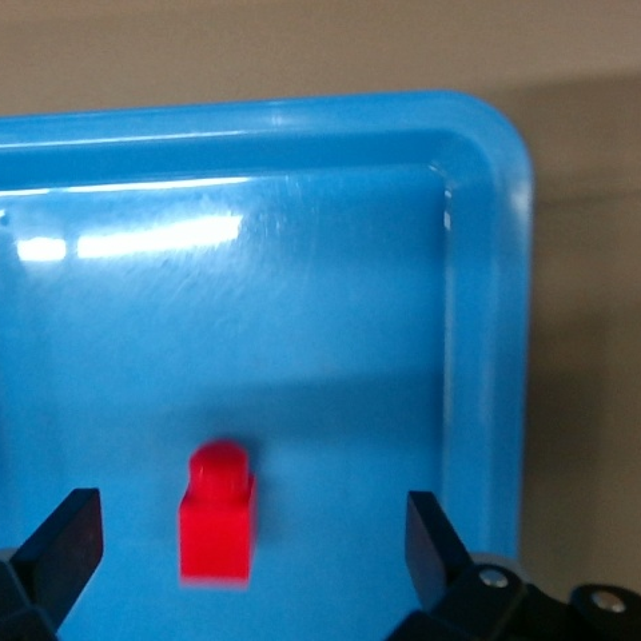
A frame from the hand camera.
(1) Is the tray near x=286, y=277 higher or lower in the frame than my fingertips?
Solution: Higher
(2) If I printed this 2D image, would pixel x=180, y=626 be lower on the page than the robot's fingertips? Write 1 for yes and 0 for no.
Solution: 1
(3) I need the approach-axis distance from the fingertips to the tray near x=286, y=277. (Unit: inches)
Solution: Approximately 2.9 in
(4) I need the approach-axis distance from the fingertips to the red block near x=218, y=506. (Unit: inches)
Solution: Approximately 2.1 in
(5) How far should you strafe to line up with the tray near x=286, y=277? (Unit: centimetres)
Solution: 1.0 cm to the right
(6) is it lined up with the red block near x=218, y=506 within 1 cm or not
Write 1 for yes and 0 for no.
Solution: 0
